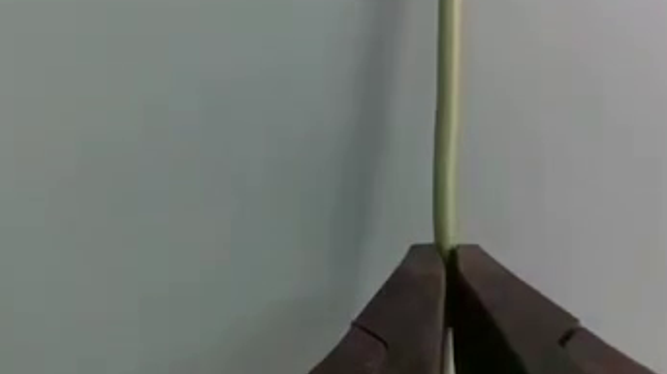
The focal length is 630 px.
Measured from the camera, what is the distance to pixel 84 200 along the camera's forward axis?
11.2 centimetres

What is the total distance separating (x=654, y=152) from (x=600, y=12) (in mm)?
33

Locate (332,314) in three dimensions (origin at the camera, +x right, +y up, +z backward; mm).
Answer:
(0, -25, -124)

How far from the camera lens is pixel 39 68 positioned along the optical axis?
0.107 metres

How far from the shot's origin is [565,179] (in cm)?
12.8

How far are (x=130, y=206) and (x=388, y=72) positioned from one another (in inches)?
2.04

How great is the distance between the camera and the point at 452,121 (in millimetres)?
119

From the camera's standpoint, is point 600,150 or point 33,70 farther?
point 600,150

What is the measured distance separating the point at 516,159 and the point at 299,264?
4.8 centimetres

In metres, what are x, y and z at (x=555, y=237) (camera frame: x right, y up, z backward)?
(0.047, -0.011, -0.130)

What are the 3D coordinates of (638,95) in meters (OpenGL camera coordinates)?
(0.065, 0.019, -0.127)

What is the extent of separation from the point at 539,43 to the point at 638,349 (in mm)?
74

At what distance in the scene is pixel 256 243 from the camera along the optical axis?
11.9 centimetres

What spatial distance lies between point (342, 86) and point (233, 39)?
21 millimetres

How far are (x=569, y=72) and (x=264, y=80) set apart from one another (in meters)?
0.061

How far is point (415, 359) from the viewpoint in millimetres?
67

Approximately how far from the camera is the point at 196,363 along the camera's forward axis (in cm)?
12.1

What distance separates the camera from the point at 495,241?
0.419ft

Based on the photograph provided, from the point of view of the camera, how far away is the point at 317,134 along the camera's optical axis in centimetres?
11.7
